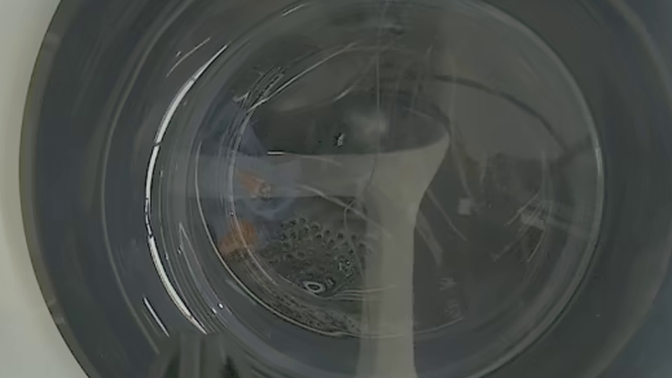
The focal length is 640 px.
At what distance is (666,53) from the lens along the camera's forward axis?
35.9 centimetres

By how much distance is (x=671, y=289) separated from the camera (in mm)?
377

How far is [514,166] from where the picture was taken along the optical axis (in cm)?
43.0

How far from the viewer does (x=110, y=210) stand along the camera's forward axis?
0.396 metres

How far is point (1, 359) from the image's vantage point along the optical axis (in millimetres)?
474

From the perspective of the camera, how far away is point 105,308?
1.352 ft

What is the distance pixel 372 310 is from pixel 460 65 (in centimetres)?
17.5

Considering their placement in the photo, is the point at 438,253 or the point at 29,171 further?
the point at 438,253

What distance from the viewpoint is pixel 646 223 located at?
387 millimetres

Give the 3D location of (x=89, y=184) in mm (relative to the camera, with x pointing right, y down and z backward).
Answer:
(-156, -3, -386)

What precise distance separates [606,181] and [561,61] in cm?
7.5

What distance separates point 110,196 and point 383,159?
181 millimetres

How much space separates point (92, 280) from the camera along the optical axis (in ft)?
1.328

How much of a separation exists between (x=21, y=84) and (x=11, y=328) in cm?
20.4

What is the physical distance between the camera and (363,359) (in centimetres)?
47.5

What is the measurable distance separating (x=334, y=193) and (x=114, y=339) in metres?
0.184

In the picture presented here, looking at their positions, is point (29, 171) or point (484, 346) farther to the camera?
point (484, 346)

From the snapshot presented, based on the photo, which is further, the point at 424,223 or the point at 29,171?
the point at 424,223

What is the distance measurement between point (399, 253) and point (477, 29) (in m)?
0.150

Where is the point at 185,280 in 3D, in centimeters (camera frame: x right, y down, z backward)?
(-10.7, 6.7, -44.4)

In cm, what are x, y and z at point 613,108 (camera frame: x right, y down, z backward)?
(15.0, -4.3, -39.6)
